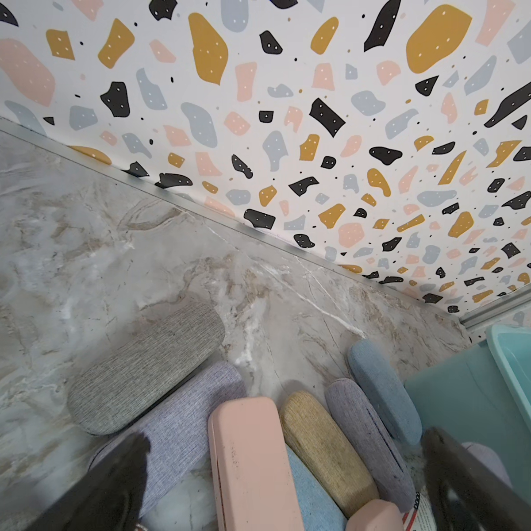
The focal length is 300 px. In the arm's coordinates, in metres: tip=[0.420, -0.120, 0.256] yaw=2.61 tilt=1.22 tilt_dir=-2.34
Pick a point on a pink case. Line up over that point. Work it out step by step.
Pink case: at (257, 504)
Where the gripper would land: (128, 500)
Error right in the image ~ 0.092 m
Error up in the image ~ -0.003 m
Image right, in the arm's axes = (cos(yaw), sin(yaw)) = (cos(2.61), sin(2.61)) = (-0.862, 0.507)
Image up, in the arm's axes = (-sin(yaw), cos(yaw)) = (-0.507, -0.862)
Move = error right * image right + error up * image up = 0.092 * (-0.862, 0.507) + (-0.003) * (-0.507, -0.862) = (-0.078, 0.049) m
New position = tip + move = (0.420, -0.120) + (-0.078, 0.049) = (0.342, -0.071) m
Length of the move = sqrt((-0.078)**2 + 0.049**2) = 0.092 m
Lined up to begin with (within 0.02 m)? 0.092 >= 0.02, so no
